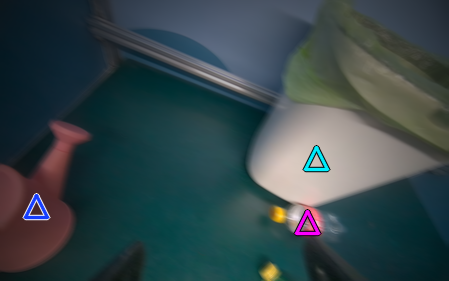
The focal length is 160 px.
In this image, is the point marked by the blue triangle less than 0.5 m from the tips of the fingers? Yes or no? yes
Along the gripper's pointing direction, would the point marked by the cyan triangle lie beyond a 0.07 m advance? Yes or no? yes
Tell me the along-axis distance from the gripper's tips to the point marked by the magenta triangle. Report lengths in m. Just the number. 0.160
